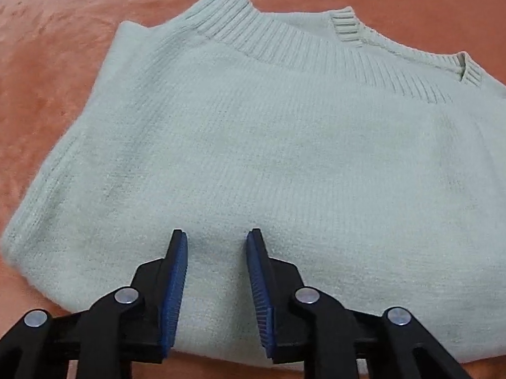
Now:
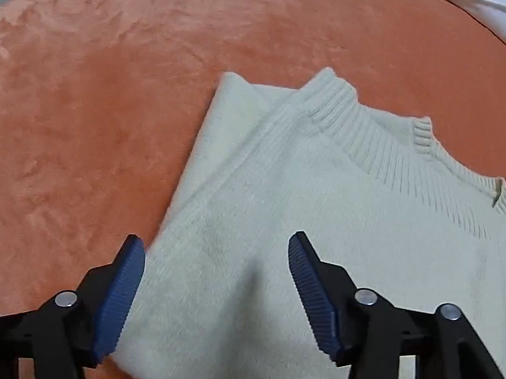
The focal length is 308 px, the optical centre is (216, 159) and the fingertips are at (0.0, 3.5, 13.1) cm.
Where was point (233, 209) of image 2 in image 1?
[107, 119]
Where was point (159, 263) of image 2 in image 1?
[48, 178]
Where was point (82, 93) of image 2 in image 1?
[11, 83]
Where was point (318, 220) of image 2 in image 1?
[213, 115]
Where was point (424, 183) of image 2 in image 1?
[357, 66]
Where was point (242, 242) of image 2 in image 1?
[118, 143]
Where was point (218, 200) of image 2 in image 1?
[94, 115]
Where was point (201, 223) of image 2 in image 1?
[82, 137]
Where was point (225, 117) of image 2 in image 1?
[116, 55]
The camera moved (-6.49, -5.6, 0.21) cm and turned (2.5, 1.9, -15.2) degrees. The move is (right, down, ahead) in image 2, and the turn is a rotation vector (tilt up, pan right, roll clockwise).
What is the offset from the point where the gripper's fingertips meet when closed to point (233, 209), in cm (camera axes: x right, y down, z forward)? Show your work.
In image 1: (107, 119)
Lens distortion: small
With the camera's turn undone = (107, 119) rotated by (-2.5, -1.9, 15.2) degrees = (109, 103)
Parallax in x = 109 - 233 = -124 px
Pixels from centre = 109 - 216 = -107 px
Depth = (focal length * move right - pixels from centre * move ahead) / parallax = (308 * (-6.49) - (-107) * 0.21) / (-124) = (-1998.92 - (-22.47)) / (-124) = -1976.45 / (-124) = 15.9 cm
Right of the camera = (x - centre x) * depth / focal length = (233 - 216) * 15.9 / 308 = 0.9 cm
Down from the camera = (y - centre y) * depth / focal length = (209 - 159) * 15.9 / 308 = 2.6 cm
Offset = (right, down, depth) - fingertips = (0.9, 2.6, 15.9) - (0.0, 3.5, 13.1) = (0.9, -0.9, 2.8) cm
Would closing now pinch that exact spot? no
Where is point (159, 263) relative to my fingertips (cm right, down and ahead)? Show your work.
In image 1: (48, 178)
Lens distortion: too large to triangulate
Depth by eye ≈ 13.8 cm
Right of the camera ≈ -2.7 cm
Down from the camera ≈ 4.9 cm
Offset = (right, down, depth) - fingertips = (-2.7, 4.9, 13.8) - (0.0, 3.5, 13.1) = (-2.7, 1.4, 0.7) cm
Would closing now pinch that exact spot? maybe
